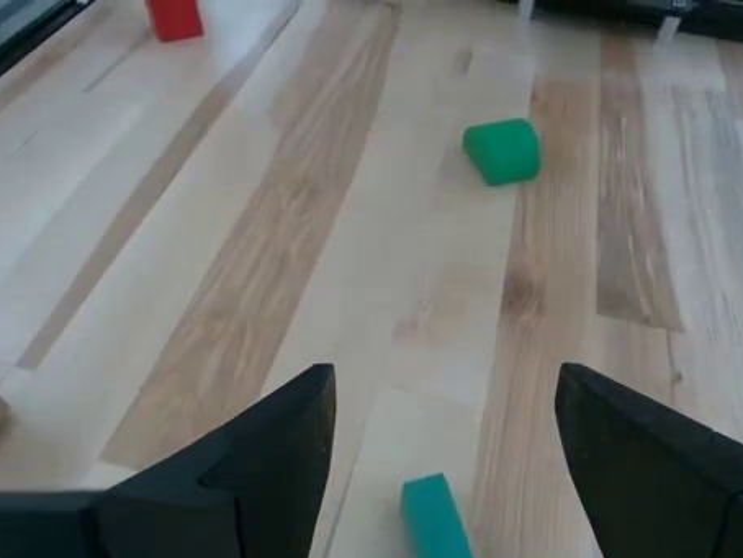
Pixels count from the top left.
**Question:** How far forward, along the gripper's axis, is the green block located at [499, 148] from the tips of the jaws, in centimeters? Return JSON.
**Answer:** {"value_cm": 19.8}

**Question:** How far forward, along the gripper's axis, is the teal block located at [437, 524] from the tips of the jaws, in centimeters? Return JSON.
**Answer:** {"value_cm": 3.0}

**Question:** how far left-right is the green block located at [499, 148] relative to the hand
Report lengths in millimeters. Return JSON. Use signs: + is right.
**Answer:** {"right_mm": 45}

